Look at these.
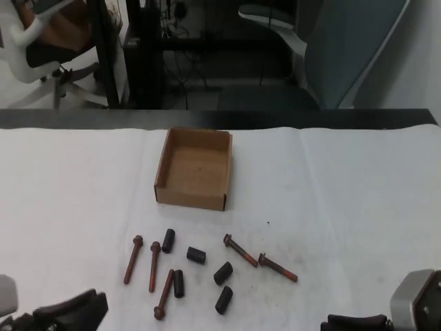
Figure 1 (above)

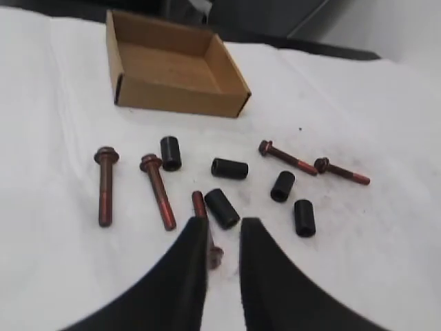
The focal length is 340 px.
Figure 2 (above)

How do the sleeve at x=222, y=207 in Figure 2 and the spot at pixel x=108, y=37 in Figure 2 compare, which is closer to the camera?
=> sleeve at x=222, y=207 in Figure 2
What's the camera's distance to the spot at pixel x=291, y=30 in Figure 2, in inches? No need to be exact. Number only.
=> 37
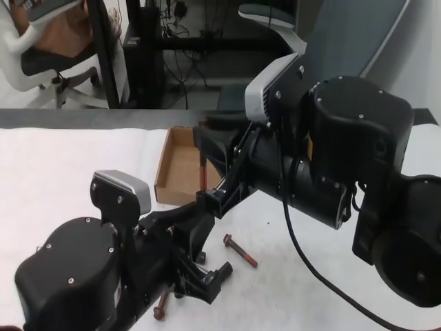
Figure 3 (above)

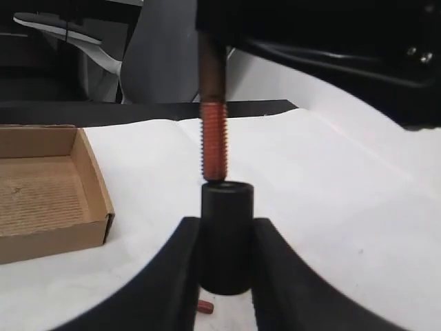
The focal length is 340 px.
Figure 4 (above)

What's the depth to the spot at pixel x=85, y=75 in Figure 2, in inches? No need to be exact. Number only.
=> 15
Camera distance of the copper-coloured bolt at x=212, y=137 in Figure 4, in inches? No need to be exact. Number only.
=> 5
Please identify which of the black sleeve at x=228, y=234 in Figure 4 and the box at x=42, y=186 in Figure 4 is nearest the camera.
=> black sleeve
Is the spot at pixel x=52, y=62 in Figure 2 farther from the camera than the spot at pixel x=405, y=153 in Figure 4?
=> No.
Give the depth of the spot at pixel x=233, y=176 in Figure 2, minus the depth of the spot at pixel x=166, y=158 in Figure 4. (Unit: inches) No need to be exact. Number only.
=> -6
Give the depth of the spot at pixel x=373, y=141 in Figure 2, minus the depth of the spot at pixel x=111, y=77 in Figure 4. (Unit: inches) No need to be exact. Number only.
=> -43
